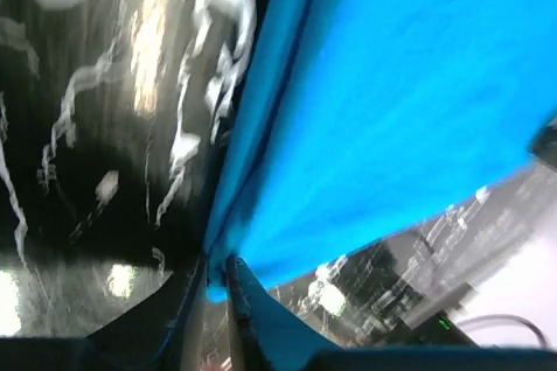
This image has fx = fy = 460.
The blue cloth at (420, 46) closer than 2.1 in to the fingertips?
no
